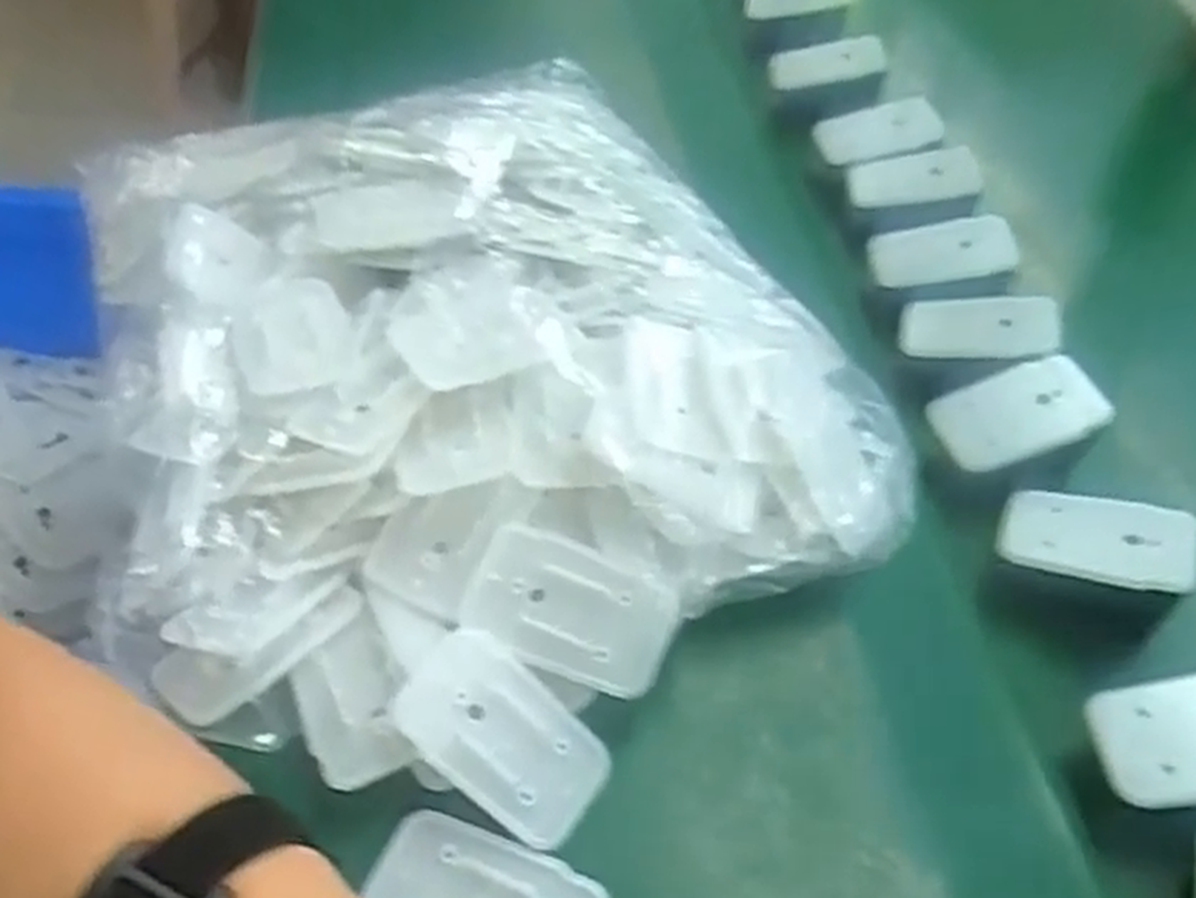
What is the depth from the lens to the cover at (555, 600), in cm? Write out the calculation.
Edge pixels: (475, 570), (665, 653)
Physical size parallel to the image plane: about 7.0 cm
Apparent size = sqrt((665 - 475)^2 + (653 - 570)^2) = 207 px
Focal length: about 1100 px
Depth = focal length * physical size / apparent size = 1100 * 7.0 / 207 = 37.2 cm
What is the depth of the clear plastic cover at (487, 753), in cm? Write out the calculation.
Edge pixels: (418, 665), (586, 809)
Physical size parallel to the image plane: about 7.2 cm
Apparent size = sqrt((586 - 418)^2 + (809 - 665)^2) = 221 px
Depth = focal length * physical size / apparent size = 1100 * 7.2 / 221 = 35.8 cm
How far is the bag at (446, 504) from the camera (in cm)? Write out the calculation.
Edge pixels: (114, 436), (903, 436)
Physical size parallel to the image plane: about 32.7 cm
Apparent size = 903 - 114 = 789 px
Depth = focal length * physical size / apparent size = 1100 * 32.7 / 789 = 45.6 cm
